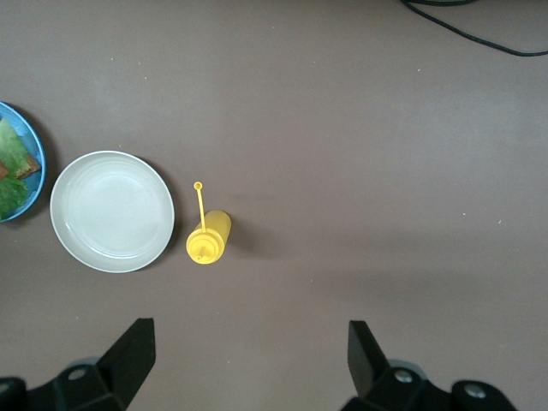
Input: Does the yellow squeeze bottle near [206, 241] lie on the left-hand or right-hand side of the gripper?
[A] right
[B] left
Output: [B]
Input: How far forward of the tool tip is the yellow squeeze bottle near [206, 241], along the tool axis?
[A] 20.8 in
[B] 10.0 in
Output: [B]
